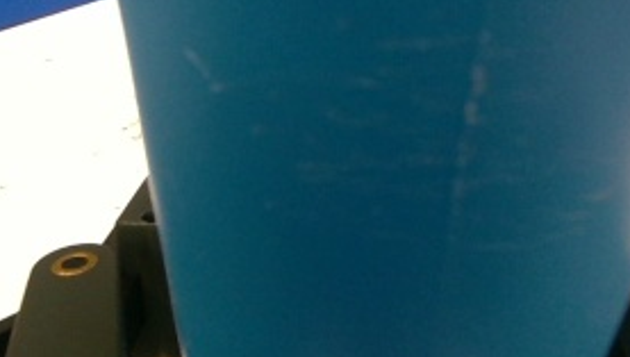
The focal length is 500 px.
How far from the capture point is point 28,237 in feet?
0.621

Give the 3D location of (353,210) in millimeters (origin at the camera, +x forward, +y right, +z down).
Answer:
(47, 4, 3)

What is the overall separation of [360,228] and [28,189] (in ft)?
0.691

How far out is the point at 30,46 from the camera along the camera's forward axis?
1.118ft

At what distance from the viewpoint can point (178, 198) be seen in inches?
2.01

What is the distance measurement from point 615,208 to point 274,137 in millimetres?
34

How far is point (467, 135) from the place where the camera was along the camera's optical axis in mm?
42

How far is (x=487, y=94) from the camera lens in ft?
0.131

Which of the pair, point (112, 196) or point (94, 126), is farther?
point (94, 126)

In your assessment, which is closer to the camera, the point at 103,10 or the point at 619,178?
the point at 619,178

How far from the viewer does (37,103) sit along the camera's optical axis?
0.274m

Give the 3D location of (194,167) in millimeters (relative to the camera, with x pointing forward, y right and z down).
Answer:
(48, -12, -1)

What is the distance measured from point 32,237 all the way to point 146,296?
0.445 feet

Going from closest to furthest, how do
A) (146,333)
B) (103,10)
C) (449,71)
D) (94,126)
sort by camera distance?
(449,71) → (146,333) → (94,126) → (103,10)

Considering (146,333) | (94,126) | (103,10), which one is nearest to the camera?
(146,333)

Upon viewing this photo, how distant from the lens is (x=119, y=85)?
0.295 m

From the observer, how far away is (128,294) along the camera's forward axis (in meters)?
0.076

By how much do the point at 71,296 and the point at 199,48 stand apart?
0.046 metres

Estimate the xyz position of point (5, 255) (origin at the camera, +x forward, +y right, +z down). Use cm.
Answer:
(18.2, -11.6, 2.9)

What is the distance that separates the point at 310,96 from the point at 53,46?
0.366 metres

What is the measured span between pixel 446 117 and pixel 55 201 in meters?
0.207

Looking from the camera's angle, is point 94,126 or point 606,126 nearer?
point 606,126

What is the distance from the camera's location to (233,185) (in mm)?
47
